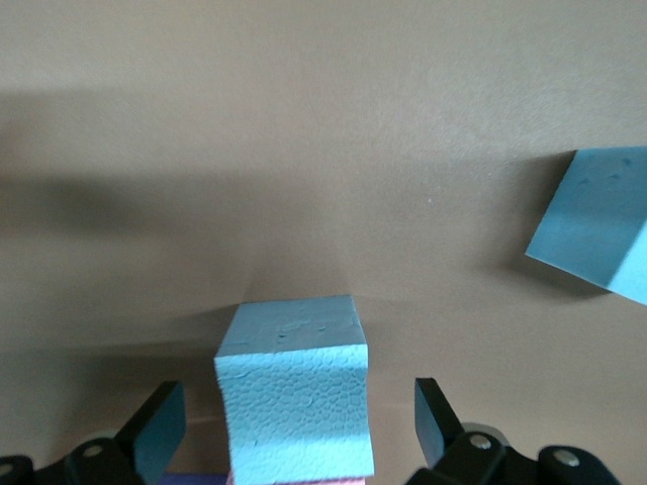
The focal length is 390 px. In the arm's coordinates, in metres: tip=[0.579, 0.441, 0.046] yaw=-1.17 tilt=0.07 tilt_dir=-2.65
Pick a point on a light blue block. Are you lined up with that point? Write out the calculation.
Light blue block: pixel (293, 358)
Spot straight below the gripper: (300, 386)
Offset right in the image ≈ -0.001 m
Offset up in the image ≈ 0.020 m
Image right, in the arm's axes = (cos(yaw), sin(yaw)) = (cos(-1.17), sin(-1.17)) = (0.390, -0.921)
Image up, in the arm's axes = (-sin(yaw), cos(yaw)) = (0.921, 0.390)
Move = offset right × image right + offset up × image up = -0.001 × (0.390, -0.921) + 0.020 × (0.921, 0.390) = (0.018, 0.009) m
Target = tip + move = (0.579, 0.441) + (0.018, 0.009) = (0.597, 0.450) m
Distance to move = √(0.018² + 0.009²) = 0.02012 m
Lined up (within 0.02 m)? 0.02012 ≥ 0.02, so no
